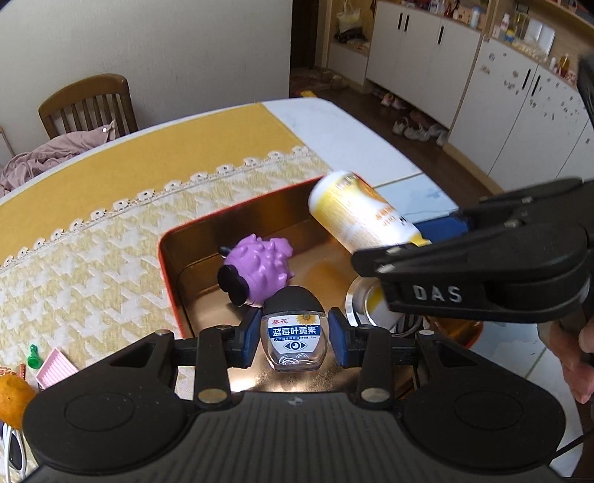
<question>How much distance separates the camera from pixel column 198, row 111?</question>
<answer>about 103.3 centimeters</answer>
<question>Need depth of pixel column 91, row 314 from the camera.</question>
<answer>about 21.0 centimeters</answer>
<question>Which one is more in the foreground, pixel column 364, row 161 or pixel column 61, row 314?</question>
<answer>pixel column 61, row 314</answer>
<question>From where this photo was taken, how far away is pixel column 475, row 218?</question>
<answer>about 15.1 centimeters</answer>
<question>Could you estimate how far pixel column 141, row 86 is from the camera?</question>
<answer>about 81.7 centimeters</answer>
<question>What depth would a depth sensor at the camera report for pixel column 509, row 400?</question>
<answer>about 4.4 centimeters</answer>
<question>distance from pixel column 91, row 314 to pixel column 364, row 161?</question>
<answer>about 37.7 centimeters</answer>
